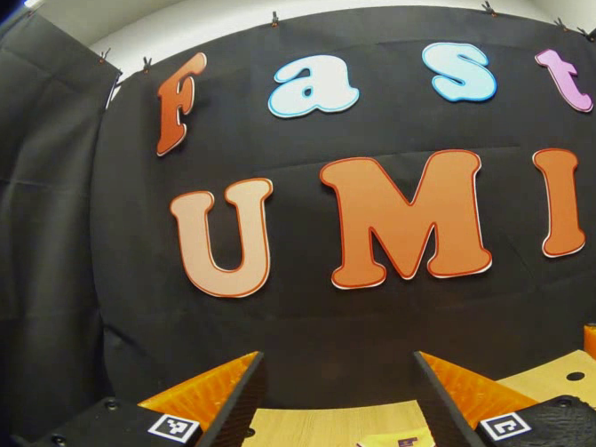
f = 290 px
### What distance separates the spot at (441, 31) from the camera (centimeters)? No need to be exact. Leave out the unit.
64

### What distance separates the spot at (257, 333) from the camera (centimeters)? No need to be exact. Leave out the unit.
67

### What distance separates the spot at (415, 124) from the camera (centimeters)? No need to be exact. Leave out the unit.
62

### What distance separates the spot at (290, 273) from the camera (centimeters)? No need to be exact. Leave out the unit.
67

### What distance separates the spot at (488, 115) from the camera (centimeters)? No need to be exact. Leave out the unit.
58

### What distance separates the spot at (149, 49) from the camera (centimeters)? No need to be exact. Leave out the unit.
86

